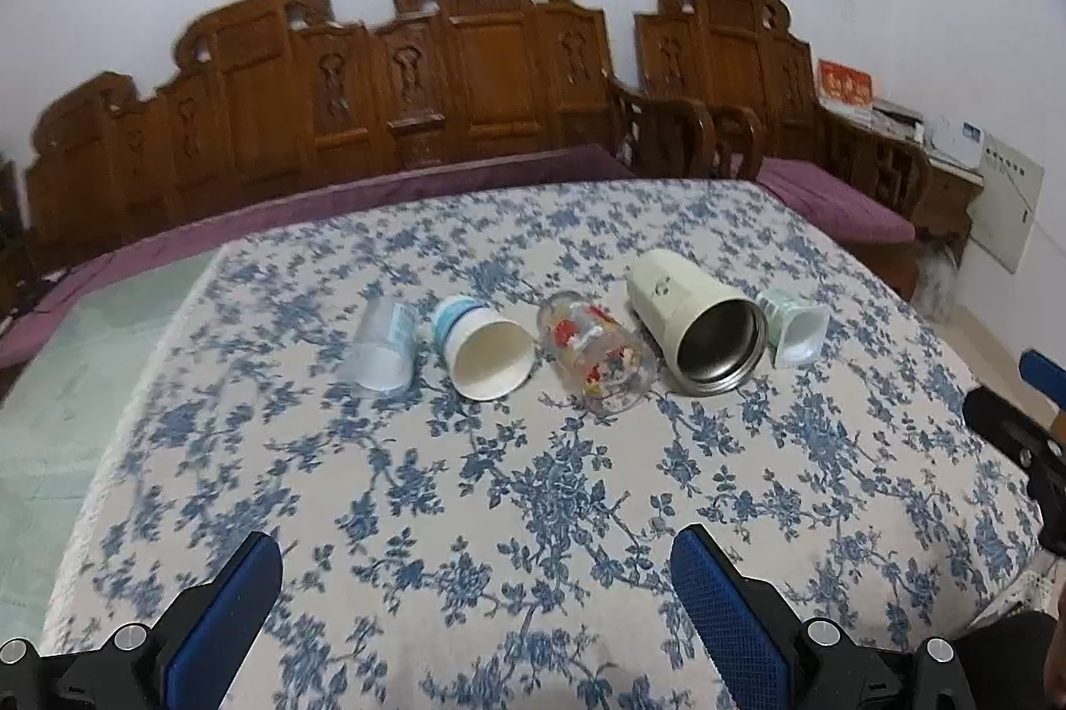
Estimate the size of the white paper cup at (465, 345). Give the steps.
Physical size ≈ 9.0 cm
Edge pixels: (432, 326), (525, 380)
Size in the image = √((525 − 432)² + (380 − 326)²) = 108 px
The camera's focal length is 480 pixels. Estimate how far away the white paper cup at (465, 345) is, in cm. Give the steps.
Depth = focal length × physical size ÷ size in the image = 480 × 9.0 ÷ 108 = 40.0 cm
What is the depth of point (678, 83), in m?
1.197
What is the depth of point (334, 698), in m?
0.230
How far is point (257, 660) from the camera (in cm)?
24.7
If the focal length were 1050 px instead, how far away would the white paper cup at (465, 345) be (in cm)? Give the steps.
Depth = focal length × physical size ÷ size in the image = 1050 × 9.0 ÷ 108 = 87.5 cm
